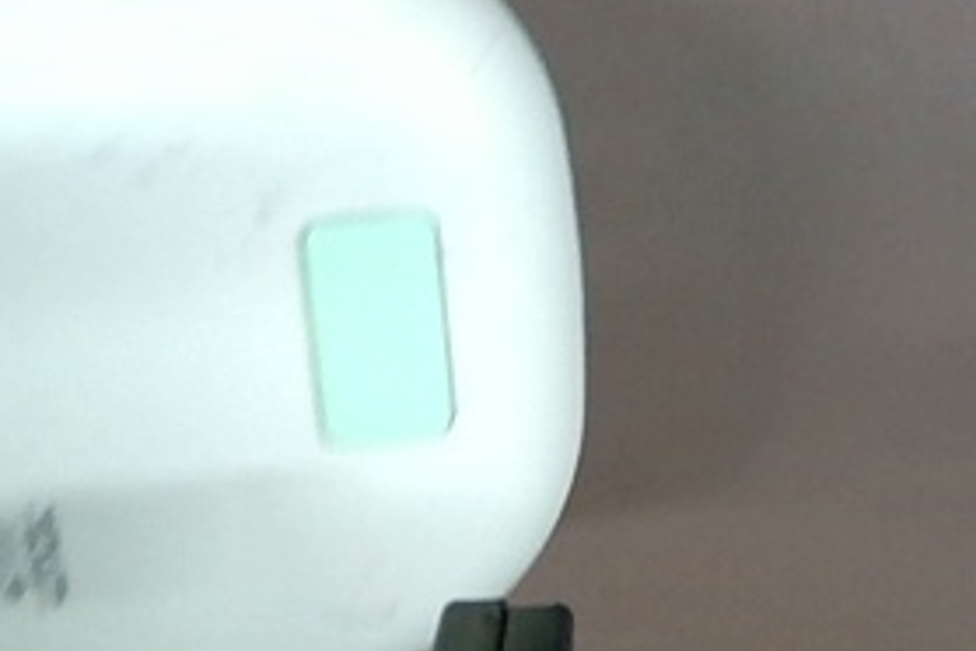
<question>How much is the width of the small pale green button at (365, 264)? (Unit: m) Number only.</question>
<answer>0.025</answer>
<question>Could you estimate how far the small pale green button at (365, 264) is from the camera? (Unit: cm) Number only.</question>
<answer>25.0</answer>
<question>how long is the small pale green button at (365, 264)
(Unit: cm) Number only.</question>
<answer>4.5</answer>
